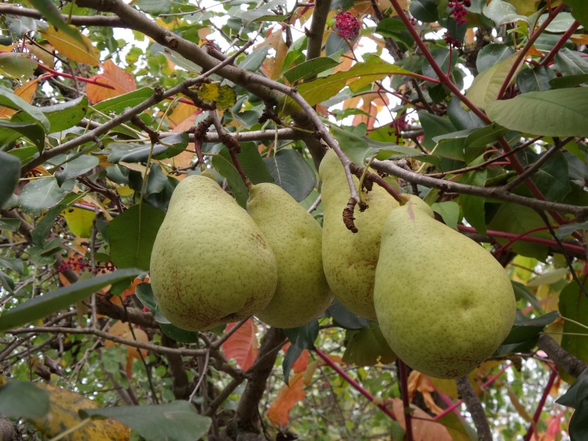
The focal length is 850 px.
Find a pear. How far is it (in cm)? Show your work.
Location: (439, 295)
Edges: (400, 208), (472, 368)
Apparent size = √((472 − 400)² + (368 − 208)²) = 175 px
True size ≈ 10.7 cm
Distance = focal length × true size / apparent size = 850 × 10.7 / 175 = 52.0 cm
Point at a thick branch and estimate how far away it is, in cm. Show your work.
Location: (258, 381)
Edges: (242, 431), (275, 328)
Apparent size = √((275 − 242)² + (431 − 328)²) = 108 px
True size ≈ 11.3 cm
Distance = focal length × true size / apparent size = 850 × 11.3 / 108 = 88.9 cm
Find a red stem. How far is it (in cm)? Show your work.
Location: (353, 382)
Edges: (314, 349), (396, 420)
Apparent size = √((396 − 314)² + (420 − 349)²) = 108 px
True size ≈ 11.6 cm
Distance = focal length × true size / apparent size = 850 × 11.6 / 108 = 91.3 cm
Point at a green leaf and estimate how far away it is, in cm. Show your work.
Location: (342, 79)
Edges: (300, 93), (409, 71)
Apparent size = √((409 − 300)² + (93 − 71)²) = 111 px
True size ≈ 8.3 cm
Distance = focal length × true size / apparent size = 850 × 8.3 / 111 = 63.6 cm
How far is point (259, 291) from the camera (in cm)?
53.3
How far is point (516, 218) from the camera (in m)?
0.75
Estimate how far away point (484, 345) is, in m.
0.51
